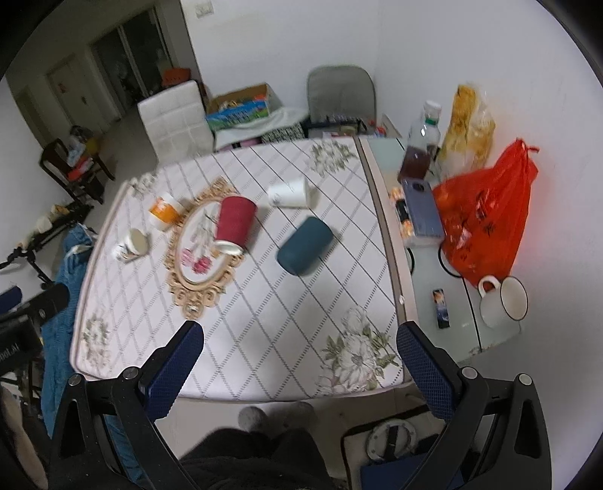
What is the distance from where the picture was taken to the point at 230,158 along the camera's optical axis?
67.1 cm

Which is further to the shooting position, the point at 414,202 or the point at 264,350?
the point at 414,202

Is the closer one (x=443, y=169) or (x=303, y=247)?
(x=303, y=247)

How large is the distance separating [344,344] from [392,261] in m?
0.200

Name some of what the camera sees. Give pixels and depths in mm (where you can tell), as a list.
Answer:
- white paper cup (289,193): 500 mm
- bottle (420,151): 472 mm
- red ribbed paper cup (234,224): 459 mm
- red plastic bag (486,222): 343 mm
- orange-and-white cup (164,212): 509 mm
- white enamel mug (503,302)

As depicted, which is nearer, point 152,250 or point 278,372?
point 278,372

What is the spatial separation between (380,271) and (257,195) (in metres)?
0.353

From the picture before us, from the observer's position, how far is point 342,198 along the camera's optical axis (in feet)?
1.823

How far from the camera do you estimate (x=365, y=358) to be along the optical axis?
378 mm

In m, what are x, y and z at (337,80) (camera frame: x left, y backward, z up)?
(-0.207, -1.041, 1.001)

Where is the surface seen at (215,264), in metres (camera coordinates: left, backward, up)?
(0.190, -0.492, -0.018)

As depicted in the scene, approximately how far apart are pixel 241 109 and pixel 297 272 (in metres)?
1.039

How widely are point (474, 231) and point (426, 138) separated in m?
0.245

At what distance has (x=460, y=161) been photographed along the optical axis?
44.6 centimetres

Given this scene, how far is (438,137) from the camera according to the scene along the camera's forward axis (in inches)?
17.03

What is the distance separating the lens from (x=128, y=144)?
7.628 ft

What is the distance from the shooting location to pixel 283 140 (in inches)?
46.05

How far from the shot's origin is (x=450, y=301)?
0.414 metres
